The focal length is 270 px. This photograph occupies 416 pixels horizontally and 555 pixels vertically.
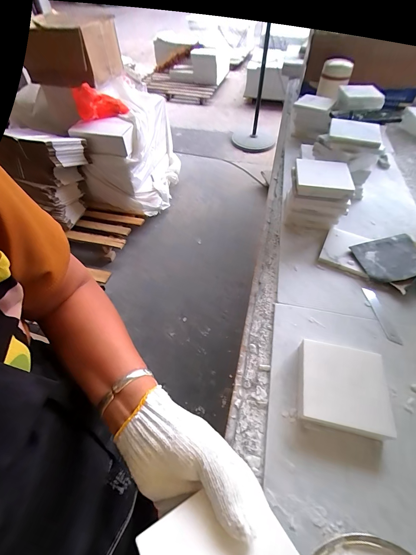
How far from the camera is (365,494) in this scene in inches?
11.35

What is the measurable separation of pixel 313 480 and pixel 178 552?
16.6 cm

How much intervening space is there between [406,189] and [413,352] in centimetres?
47.6

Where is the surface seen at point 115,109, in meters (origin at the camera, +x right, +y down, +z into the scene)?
(-0.527, -0.952, 1.531)

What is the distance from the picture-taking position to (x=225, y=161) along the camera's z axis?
2210 mm

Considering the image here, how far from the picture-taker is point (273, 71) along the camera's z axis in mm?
1712

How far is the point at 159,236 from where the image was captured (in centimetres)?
178.7

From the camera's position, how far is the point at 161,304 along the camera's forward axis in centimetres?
145.1

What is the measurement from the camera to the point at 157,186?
1.88 m

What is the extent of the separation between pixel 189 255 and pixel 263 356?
4.369ft

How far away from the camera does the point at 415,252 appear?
51.4cm

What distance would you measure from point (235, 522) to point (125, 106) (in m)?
1.84

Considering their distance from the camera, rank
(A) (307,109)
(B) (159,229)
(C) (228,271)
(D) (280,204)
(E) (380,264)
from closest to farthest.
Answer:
(E) (380,264) → (D) (280,204) → (A) (307,109) → (C) (228,271) → (B) (159,229)

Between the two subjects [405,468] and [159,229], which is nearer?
[405,468]

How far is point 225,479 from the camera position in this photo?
21.7 centimetres

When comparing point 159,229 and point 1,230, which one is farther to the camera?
point 159,229

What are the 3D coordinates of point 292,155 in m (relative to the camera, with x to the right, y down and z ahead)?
(0.258, -0.371, 0.822)

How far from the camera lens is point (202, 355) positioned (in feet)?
4.13

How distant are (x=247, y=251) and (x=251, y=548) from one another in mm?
1475

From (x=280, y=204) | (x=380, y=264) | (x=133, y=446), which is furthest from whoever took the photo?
(x=280, y=204)

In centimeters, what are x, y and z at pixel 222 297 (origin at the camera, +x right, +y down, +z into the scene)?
(7.8, 11.0, 146.8)

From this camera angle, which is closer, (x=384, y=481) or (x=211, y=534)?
(x=211, y=534)

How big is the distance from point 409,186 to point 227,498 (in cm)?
80.9
